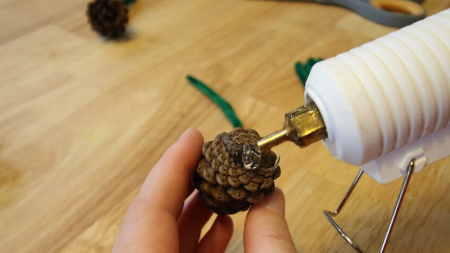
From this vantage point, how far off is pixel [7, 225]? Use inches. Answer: ~13.1 inches
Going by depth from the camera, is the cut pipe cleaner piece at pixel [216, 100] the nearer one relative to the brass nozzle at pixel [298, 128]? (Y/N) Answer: N
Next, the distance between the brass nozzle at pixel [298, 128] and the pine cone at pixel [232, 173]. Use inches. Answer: ~1.5 inches
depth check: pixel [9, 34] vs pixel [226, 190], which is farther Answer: pixel [9, 34]
